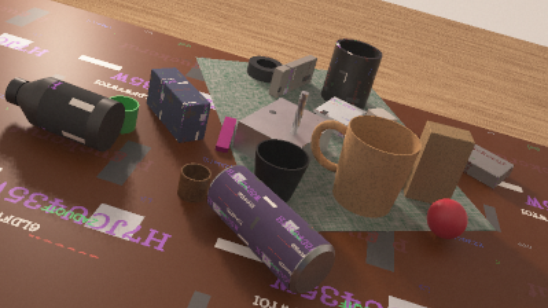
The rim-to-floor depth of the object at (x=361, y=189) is 8.3 centimetres.
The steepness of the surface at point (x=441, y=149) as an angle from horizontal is 90°.
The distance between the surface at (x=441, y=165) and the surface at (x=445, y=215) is 7.2 centimetres.
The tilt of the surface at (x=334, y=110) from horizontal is 1°.
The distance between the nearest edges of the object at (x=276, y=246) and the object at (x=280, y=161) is 1.5 centimetres.
